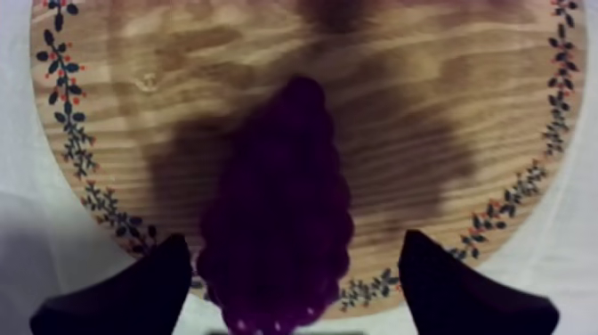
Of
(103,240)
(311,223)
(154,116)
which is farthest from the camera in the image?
(103,240)

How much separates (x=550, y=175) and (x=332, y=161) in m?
0.138

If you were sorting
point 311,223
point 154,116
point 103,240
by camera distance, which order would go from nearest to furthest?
point 311,223 → point 154,116 → point 103,240

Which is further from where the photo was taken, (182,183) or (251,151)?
(182,183)

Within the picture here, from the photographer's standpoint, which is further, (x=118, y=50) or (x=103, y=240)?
(x=103, y=240)

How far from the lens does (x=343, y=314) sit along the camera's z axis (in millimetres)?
187

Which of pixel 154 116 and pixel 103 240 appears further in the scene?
pixel 103 240

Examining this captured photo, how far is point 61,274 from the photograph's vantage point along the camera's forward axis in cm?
18.0

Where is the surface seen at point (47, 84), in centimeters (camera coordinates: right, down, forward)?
(-13.0, -4.2, 13.2)

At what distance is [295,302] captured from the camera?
13.1 cm

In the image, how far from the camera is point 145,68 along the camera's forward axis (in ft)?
0.463

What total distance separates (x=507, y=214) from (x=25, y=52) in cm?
28.2

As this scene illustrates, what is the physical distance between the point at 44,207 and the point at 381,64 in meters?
0.204

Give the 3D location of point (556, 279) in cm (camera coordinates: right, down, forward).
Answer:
(19.7, 8.8, 21.4)

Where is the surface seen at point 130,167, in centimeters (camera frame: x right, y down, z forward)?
(-8.7, 0.0, 15.3)

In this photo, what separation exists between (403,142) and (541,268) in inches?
6.29

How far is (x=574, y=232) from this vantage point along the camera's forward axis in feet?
0.651

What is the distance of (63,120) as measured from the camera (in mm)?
140

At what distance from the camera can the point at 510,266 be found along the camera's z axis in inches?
7.95

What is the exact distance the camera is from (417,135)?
0.162m

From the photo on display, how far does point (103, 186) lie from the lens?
15.3cm

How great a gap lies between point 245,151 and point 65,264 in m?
0.156

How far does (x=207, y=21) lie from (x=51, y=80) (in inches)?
3.37
